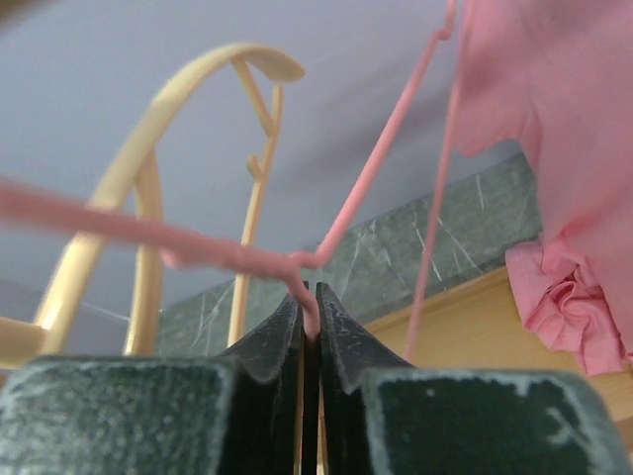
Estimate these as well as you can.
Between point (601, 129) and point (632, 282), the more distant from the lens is point (632, 282).
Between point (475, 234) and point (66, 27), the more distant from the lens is point (475, 234).
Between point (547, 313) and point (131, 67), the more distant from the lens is point (547, 313).
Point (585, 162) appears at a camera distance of two hundred eighty-four millimetres.
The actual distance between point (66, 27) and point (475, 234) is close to five hundred forty millimetres.
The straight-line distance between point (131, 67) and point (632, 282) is four hundred ninety-nine millimetres.
